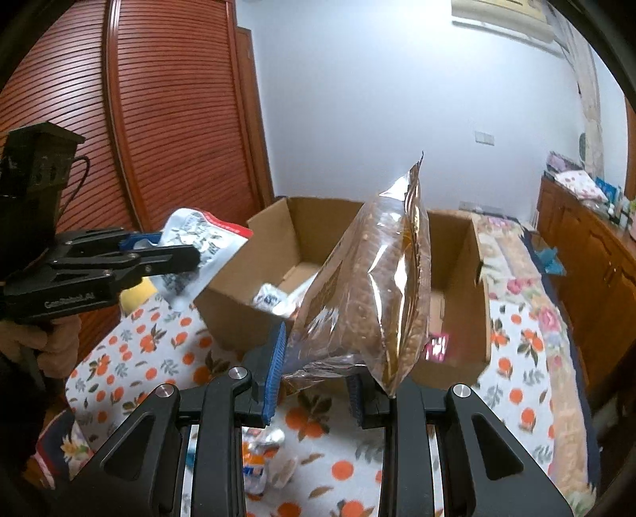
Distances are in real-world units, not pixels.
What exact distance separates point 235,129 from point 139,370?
1163mm

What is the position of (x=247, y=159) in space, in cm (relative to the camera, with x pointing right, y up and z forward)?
(-33.9, 55.4, 119.3)

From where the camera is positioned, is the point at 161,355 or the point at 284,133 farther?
the point at 284,133

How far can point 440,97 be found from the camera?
133.2 centimetres

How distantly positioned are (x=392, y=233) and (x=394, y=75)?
200.6 centimetres

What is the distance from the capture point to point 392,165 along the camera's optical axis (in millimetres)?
1821

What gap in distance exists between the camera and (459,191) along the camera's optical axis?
66.81 inches

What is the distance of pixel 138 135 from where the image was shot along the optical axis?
2.024 ft

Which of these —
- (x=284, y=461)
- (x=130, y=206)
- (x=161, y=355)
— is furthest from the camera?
(x=130, y=206)

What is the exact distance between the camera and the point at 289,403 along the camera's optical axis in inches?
9.17

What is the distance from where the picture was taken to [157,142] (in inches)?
27.54

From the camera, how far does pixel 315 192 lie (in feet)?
7.368

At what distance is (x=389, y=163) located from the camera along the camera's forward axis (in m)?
1.821

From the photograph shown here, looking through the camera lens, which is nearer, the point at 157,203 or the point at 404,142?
the point at 157,203

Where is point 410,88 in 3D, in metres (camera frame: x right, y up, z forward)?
(0.749, 1.313, 1.390)

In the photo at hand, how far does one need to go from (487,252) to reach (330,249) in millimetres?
855

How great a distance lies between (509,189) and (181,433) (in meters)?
2.294
